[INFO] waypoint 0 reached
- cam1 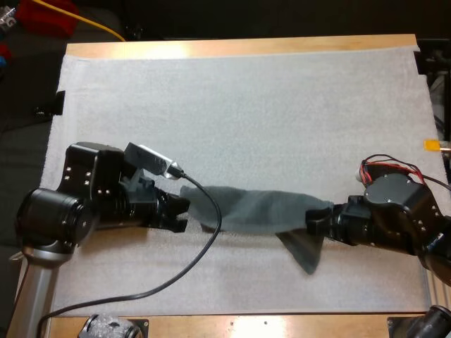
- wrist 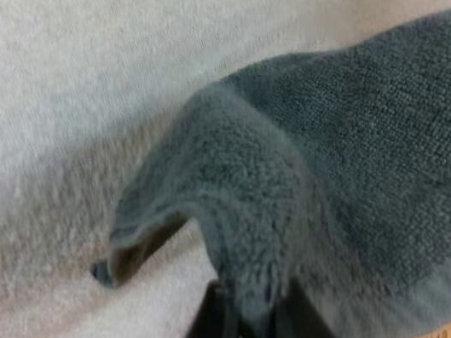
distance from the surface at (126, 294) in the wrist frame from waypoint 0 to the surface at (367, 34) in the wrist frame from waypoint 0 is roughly 34.1 cm
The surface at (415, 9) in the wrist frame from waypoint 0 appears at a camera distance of 55.1 cm.
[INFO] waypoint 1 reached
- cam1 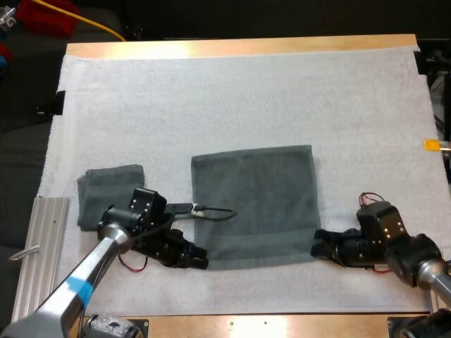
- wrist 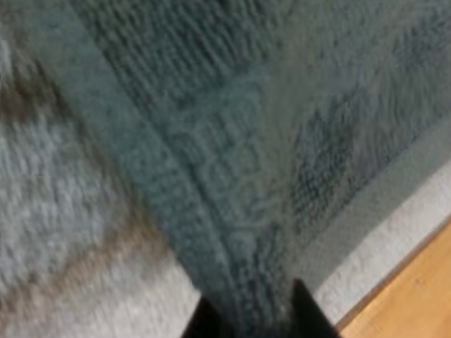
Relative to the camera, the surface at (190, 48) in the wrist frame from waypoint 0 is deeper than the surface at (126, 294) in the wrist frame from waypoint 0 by 6.7 cm.
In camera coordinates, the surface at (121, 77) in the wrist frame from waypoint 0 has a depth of 41.2 cm.
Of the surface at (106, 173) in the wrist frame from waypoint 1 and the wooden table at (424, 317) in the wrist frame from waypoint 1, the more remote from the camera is the wooden table at (424, 317) in the wrist frame from waypoint 1.
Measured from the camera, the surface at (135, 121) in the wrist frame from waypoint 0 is 40.7 cm away.
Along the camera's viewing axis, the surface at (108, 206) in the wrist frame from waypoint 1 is 11.9 cm out.
